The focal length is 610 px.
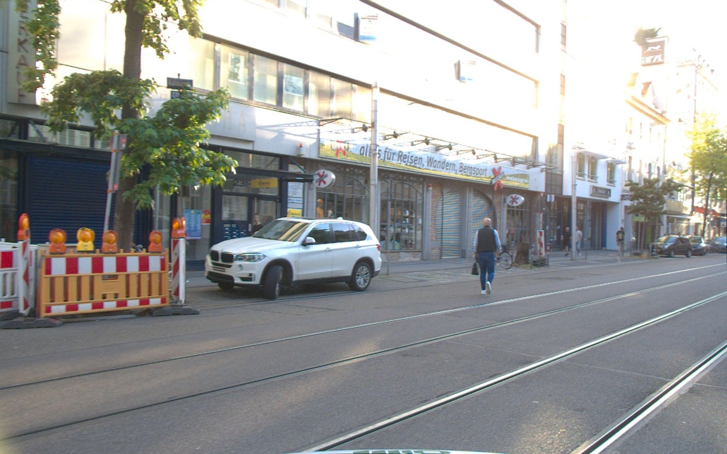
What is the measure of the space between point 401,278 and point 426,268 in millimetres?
4327

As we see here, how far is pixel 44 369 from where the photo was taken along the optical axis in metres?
6.66

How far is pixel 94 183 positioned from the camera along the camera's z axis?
1576cm

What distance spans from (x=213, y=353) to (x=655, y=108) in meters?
60.3

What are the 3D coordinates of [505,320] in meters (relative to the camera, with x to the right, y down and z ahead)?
(2.46, 1.67, 11.06)

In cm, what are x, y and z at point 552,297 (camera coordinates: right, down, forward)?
(445, 173, 1488)

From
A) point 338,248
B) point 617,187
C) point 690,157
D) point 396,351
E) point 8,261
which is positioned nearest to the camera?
point 396,351

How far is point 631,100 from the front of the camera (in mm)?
47959

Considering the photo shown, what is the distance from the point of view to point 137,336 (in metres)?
9.02

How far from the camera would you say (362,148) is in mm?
23224

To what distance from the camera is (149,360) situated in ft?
23.6

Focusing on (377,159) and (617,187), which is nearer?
(377,159)

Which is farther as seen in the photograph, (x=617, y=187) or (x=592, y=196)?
(x=617, y=187)

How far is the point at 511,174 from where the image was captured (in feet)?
108

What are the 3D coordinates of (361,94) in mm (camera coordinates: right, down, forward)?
(-307, -4970, 24721)

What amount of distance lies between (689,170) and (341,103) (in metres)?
42.6

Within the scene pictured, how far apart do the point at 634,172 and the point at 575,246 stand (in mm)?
21638

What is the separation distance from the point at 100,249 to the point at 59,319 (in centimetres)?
698

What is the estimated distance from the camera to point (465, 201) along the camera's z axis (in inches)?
1200

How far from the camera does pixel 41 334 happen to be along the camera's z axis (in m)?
9.13

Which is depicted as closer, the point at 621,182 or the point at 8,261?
the point at 8,261

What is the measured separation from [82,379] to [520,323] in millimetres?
7104

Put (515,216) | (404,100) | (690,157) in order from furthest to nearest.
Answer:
1. (690,157)
2. (515,216)
3. (404,100)
